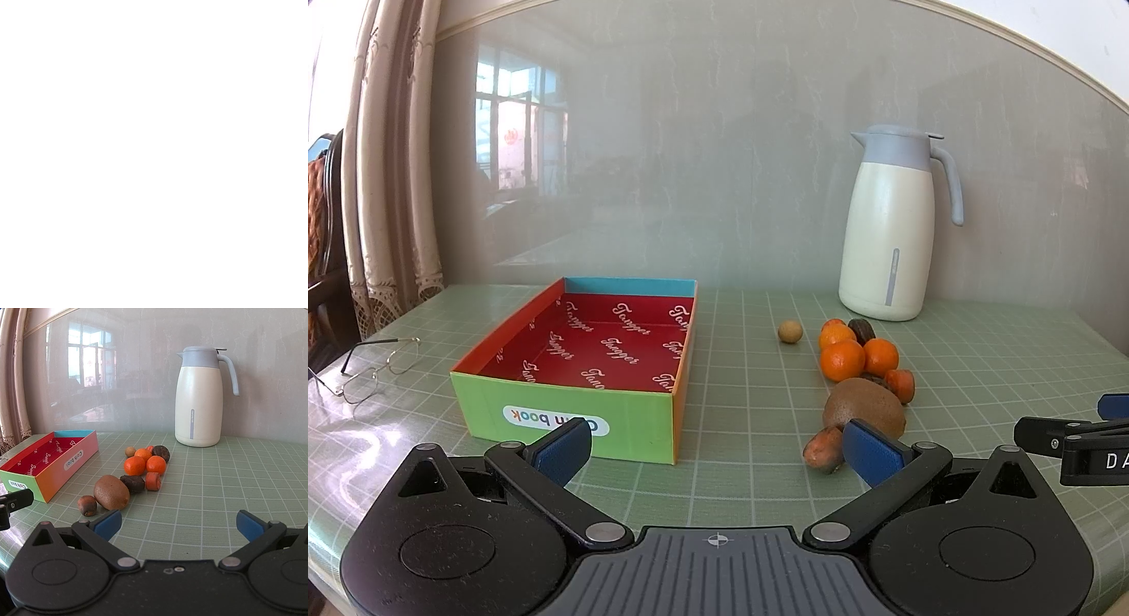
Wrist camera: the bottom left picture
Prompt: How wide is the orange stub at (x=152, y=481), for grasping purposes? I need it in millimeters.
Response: 26

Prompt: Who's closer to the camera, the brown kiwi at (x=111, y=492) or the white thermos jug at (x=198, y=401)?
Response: brown kiwi

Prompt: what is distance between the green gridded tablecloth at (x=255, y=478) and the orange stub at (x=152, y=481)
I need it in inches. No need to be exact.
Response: 8

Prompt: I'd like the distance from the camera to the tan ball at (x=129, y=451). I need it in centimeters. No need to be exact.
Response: 40

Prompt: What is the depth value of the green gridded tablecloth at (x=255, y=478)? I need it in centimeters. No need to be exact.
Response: 34

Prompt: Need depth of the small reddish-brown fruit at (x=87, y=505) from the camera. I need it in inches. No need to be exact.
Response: 9

